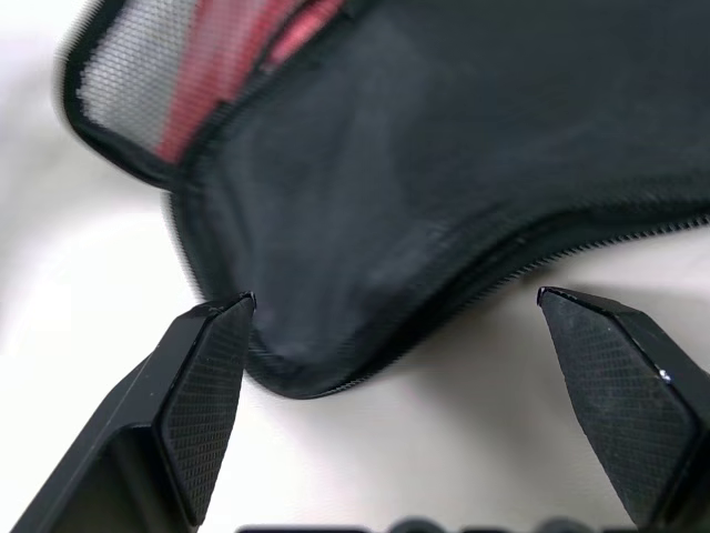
Comparing the spot at pixel x=404, y=453 with the spot at pixel x=680, y=399, the nearer to the camera is the spot at pixel x=680, y=399.
Depth-wise, the spot at pixel x=286, y=383 exceeds the spot at pixel x=673, y=514 by 5.9 centimetres.
Measured from the camera, the spot at pixel x=662, y=455 is 6.4 centimetres away.
Of the spot at pixel x=597, y=284 and the spot at pixel x=251, y=121, the camera is closer to the spot at pixel x=597, y=284.
The spot at pixel x=286, y=383 and the spot at pixel x=673, y=514 are 8.8 centimetres apart.
